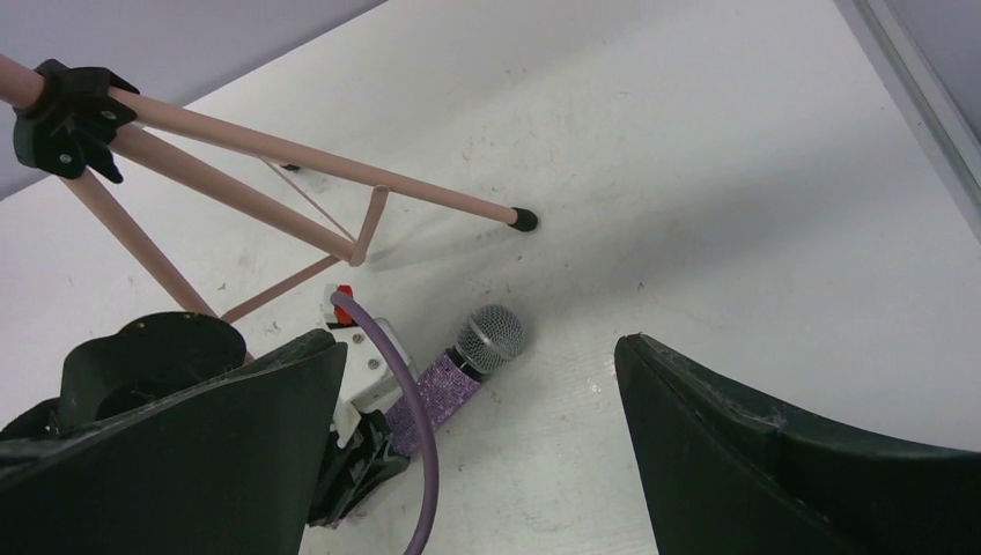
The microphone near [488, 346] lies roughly 23.8 centimetres from the fingertips.
